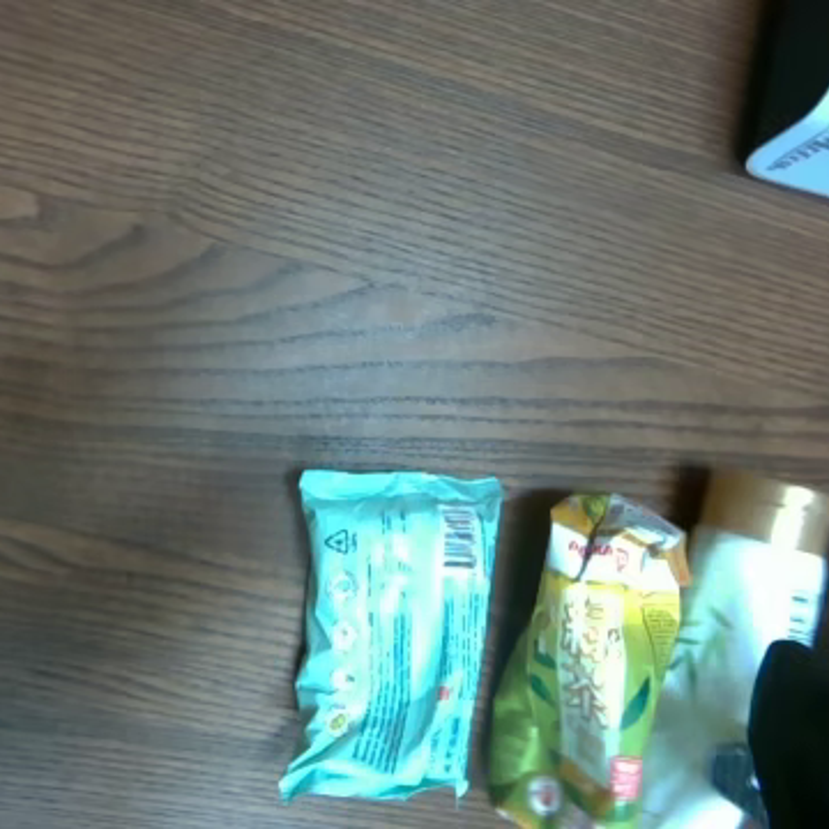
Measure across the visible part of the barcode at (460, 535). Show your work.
Real span ≈ 2.3 cm
Edges: (460, 507), (460, 567)
Apparent span = 567 - 507 = 60 px
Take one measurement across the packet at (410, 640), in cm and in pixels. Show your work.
Real span ≈ 6.9 cm
Edges: (306, 633), (483, 645)
Apparent span = sqrt((483 - 306)^2 + (645 - 633)^2) = 177 px
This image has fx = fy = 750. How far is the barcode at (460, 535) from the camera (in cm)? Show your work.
Depth = focal length * real span / apparent span = 750 * 2.3 / 60 = 28.7 cm
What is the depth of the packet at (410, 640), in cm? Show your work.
Depth = focal length * real span / apparent span = 750 * 6.9 / 177 = 29.2 cm
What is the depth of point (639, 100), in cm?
32.7
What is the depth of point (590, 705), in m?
0.278
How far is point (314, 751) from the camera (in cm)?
28.4
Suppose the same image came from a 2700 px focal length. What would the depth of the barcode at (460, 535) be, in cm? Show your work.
Depth = focal length * real span / apparent span = 2700 * 2.3 / 60 = 103.5 cm
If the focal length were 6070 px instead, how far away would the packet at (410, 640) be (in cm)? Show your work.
Depth = focal length * real span / apparent span = 6070 * 6.9 / 177 = 236.6 cm
